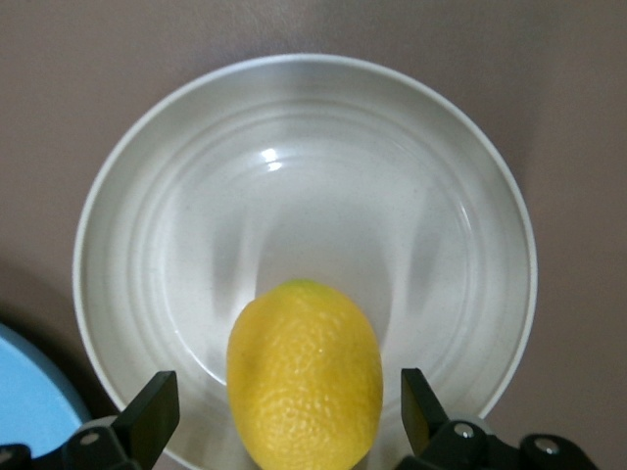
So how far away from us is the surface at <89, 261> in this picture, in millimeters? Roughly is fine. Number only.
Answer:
160
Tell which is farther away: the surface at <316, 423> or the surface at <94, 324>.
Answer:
surface at <94, 324>
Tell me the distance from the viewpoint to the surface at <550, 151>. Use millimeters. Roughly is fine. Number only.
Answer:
166
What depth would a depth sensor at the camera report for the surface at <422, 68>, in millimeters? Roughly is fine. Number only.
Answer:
161
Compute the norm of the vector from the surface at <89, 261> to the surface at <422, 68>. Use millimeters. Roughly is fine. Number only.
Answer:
164
